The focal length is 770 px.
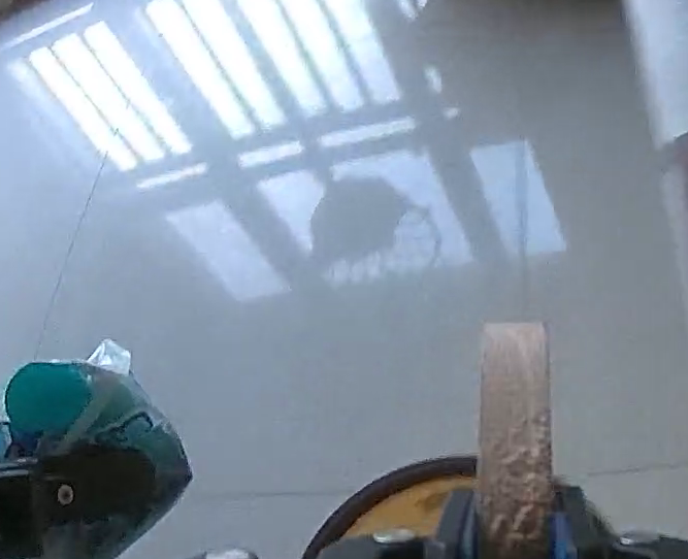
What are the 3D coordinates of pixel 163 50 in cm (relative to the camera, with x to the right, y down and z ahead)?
(-40.6, -48.9, 158.4)

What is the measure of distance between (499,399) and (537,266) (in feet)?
2.576

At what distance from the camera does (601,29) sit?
1.089m

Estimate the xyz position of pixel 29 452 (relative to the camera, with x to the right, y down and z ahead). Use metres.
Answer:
(-0.092, 0.047, 0.202)

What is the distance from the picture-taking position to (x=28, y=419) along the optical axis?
0.204 m

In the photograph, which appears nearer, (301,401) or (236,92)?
(301,401)

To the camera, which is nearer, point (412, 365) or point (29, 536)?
point (29, 536)

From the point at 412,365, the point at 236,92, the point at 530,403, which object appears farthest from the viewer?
the point at 236,92

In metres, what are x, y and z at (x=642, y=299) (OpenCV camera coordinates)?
(0.330, 0.021, 0.807)

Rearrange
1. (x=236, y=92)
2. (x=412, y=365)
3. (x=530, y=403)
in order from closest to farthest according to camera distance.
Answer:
(x=530, y=403), (x=412, y=365), (x=236, y=92)

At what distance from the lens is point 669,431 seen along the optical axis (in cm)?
71.1

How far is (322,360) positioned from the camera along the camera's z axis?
0.943 m

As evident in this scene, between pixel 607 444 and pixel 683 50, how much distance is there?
552mm

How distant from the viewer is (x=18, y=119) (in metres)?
1.716

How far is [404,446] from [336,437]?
8.6 cm

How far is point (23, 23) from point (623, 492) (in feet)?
7.014

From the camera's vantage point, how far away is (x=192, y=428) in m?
0.968

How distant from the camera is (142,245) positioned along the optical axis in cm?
122.0

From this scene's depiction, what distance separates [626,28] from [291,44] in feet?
2.012

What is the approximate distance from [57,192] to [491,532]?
1.466 m

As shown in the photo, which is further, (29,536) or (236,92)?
(236,92)

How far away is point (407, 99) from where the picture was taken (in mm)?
1162

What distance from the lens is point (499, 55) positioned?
1143 mm
